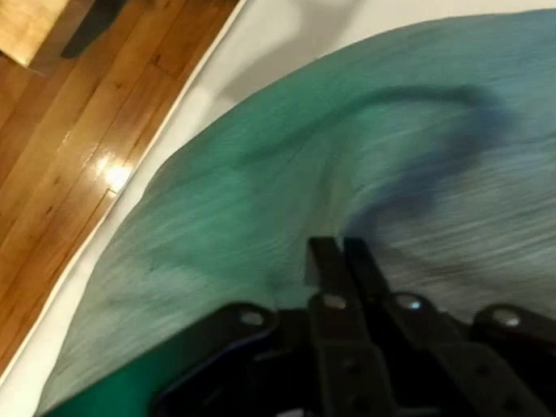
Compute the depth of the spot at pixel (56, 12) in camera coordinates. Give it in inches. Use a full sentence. The estimated depth of the spot at pixel (56, 12) from the camera is 15.7 inches.
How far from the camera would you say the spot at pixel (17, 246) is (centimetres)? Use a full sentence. The spot at pixel (17, 246) has a depth from the camera of 121.3 centimetres.
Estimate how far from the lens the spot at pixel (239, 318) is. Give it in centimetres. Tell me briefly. The depth of the spot at pixel (239, 318) is 11.8 centimetres.
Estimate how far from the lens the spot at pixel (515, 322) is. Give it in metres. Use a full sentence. The distance between the lens and the spot at pixel (515, 322) is 0.121 metres.
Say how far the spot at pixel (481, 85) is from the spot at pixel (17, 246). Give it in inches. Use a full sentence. The distance separating the spot at pixel (481, 85) and the spot at pixel (17, 246) is roughly 47.3 inches.
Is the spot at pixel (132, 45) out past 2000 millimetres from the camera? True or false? False
